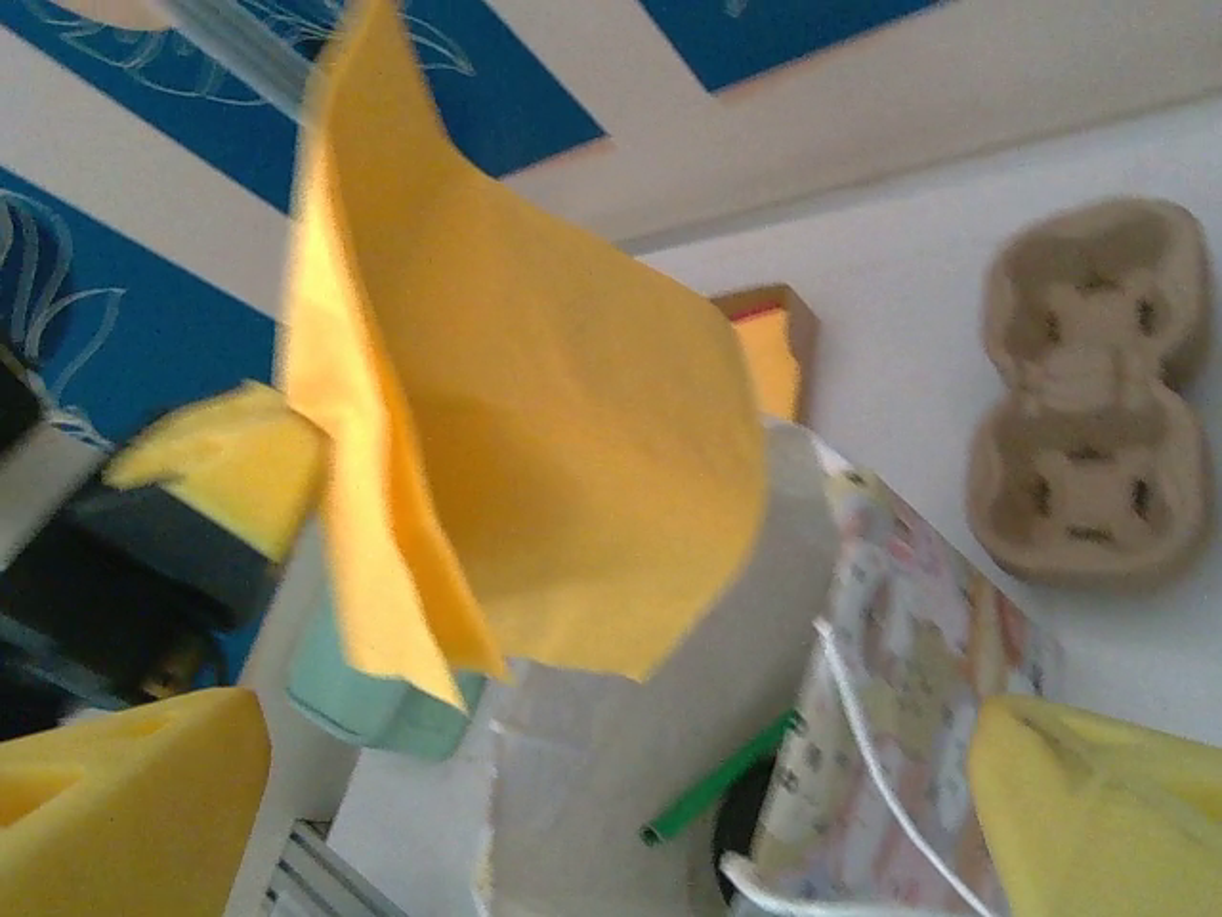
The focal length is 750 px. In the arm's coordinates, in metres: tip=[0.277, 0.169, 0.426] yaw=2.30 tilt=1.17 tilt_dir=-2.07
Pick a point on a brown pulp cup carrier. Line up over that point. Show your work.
Brown pulp cup carrier: at (1093, 392)
Spot straight below the gripper: (1141, 894)
Error right in the image ~ 0.065 m, after correcting for the viewing angle (in raw pixels, the point is left of the landing spot)
Error up in the image ~ 0.222 m
Image right, in the arm's axes = (cos(yaw), sin(yaw)) = (cos(2.30), sin(2.30)) = (-0.666, 0.746)
Image up, in the arm's axes = (-sin(yaw), cos(yaw)) = (-0.746, -0.666)
Move = error right * image right + error up * image up = 0.065 * (-0.666, 0.746) + 0.222 * (-0.746, -0.666) = (-0.209, -0.099) m
Goal = tip + move = (0.277, 0.169) + (-0.209, -0.099) = (0.068, 0.070) m
Distance to move = sqrt((-0.209)**2 + (-0.099)**2) = 0.231 m
Lined up to begin with (within 0.02 m)? 0.231 >= 0.02, so no
